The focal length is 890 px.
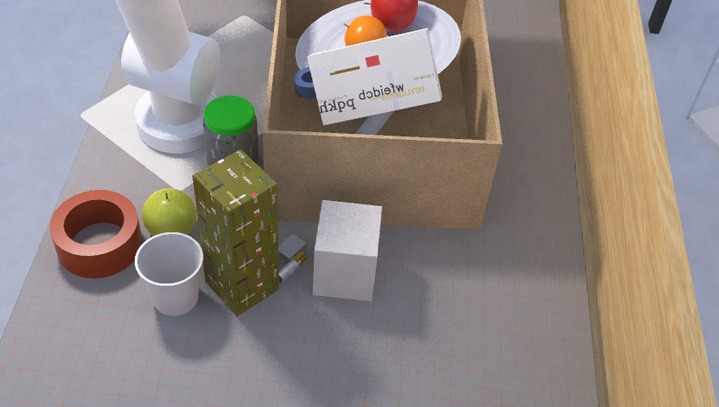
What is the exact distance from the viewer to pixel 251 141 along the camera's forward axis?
1239 millimetres

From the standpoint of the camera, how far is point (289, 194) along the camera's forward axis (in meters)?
1.191

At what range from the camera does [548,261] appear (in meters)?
1.214

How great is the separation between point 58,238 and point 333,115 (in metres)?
0.387

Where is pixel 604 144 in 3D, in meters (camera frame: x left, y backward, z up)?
(-0.345, -1.255, 0.083)

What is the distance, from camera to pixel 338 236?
109.8 centimetres

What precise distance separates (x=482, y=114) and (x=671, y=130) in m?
1.670

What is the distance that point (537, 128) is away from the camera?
138.5 cm

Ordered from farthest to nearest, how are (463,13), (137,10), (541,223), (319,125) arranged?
(463,13) → (319,125) → (541,223) → (137,10)

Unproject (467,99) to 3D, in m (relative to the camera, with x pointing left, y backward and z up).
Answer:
(-0.167, -1.374, 0.160)

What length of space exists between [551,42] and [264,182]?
728 millimetres

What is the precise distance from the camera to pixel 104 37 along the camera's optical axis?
9.283ft

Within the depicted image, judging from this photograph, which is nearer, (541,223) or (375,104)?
(375,104)

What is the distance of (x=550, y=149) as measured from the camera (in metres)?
1.356

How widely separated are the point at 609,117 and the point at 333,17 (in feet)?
1.464

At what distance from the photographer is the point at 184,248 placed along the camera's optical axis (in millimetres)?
1115

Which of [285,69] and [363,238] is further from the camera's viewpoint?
[285,69]

